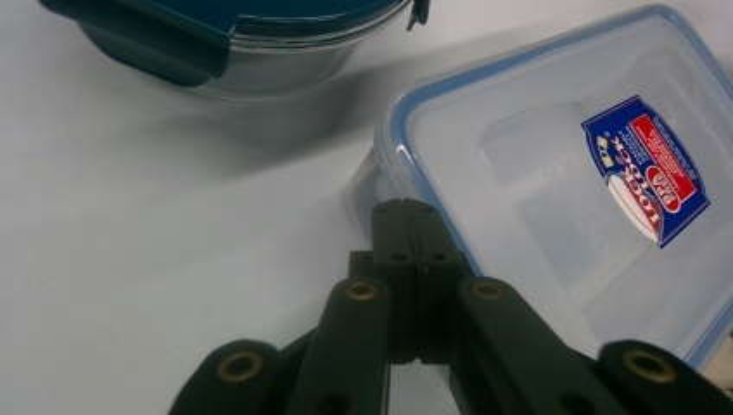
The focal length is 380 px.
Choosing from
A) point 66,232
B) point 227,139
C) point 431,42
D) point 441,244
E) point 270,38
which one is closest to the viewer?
point 441,244

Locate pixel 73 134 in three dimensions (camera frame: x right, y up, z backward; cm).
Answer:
(-11.3, 2.8, -14.3)

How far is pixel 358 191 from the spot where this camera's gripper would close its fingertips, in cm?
6.1

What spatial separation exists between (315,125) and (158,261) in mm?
89

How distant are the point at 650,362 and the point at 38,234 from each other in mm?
176

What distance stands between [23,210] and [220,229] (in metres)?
0.07

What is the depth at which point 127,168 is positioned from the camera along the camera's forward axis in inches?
5.74

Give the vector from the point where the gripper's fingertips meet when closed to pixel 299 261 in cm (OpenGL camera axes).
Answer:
(-3.8, -1.5, -4.5)

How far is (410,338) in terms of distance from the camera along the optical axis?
3.16 inches

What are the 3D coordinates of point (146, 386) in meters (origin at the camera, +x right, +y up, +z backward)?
(-0.077, -0.062, -0.130)

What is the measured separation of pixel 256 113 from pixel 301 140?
23 millimetres

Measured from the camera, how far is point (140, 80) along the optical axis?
157mm

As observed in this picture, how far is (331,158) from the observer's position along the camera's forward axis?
17.6 cm

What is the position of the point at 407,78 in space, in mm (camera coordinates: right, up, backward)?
(22, 70, -204)

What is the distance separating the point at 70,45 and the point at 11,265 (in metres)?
0.09

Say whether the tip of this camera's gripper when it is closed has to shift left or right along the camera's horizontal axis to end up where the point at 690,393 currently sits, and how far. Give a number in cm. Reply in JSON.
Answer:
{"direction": "right", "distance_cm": 3.5}

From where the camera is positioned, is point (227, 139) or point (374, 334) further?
point (227, 139)

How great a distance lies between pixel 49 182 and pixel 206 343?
82 millimetres

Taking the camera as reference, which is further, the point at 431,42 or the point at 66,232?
the point at 431,42

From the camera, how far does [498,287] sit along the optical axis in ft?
0.24

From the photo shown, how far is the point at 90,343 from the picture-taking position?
0.419ft

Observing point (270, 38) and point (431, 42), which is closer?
point (270, 38)

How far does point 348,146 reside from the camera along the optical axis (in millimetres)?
181

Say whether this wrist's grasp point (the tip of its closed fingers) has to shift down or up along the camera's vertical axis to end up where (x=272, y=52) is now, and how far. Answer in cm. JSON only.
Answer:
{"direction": "up", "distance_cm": 5.4}

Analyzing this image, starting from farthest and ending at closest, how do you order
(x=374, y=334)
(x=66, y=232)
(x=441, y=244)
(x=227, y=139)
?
1. (x=227, y=139)
2. (x=66, y=232)
3. (x=441, y=244)
4. (x=374, y=334)

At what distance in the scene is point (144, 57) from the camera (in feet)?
0.37

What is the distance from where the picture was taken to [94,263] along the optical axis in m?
0.13
